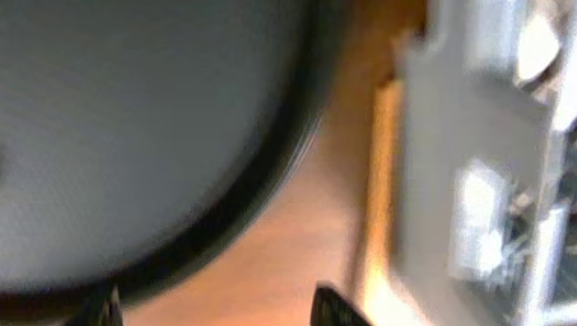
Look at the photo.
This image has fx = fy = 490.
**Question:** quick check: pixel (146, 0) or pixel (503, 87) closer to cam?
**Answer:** Pixel (503, 87).

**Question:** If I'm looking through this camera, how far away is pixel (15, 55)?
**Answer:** 0.212 metres.

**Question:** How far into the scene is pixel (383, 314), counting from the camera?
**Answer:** 0.322 metres.

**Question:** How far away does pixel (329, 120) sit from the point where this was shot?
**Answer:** 0.253 metres.

